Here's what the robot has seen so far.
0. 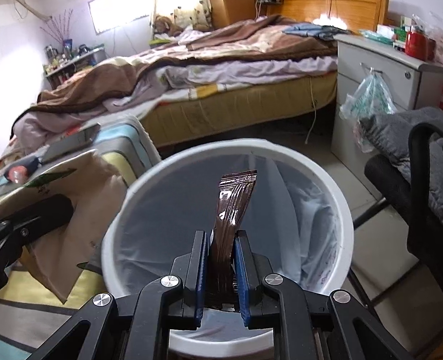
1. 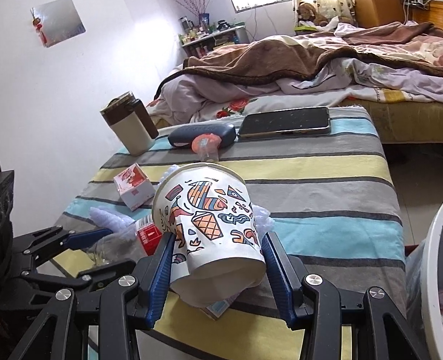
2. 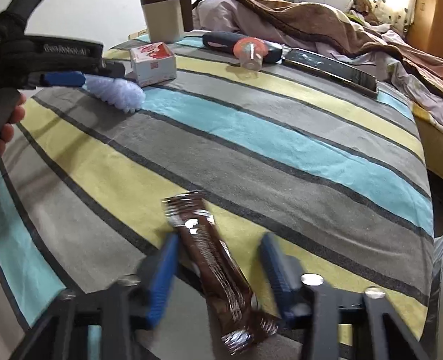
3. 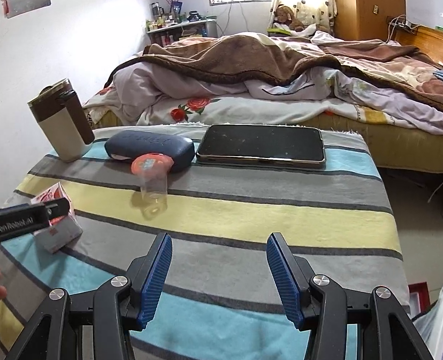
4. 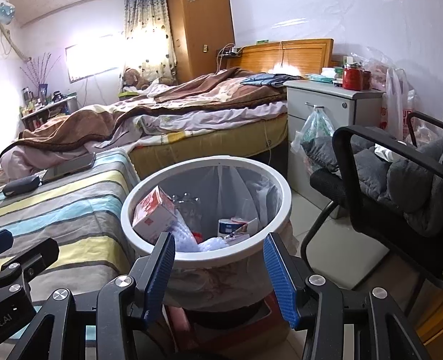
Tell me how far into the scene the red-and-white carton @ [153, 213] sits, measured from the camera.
0.264 m
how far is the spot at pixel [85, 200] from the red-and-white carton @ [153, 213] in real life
0.161 m
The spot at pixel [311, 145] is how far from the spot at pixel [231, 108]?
0.582 m
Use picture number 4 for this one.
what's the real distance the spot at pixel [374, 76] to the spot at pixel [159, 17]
2.733 m
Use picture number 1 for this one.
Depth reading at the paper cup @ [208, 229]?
0.101 m
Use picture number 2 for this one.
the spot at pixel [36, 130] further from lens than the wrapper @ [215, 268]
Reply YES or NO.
YES
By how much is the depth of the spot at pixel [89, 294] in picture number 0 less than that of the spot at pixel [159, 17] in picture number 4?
2.112 m
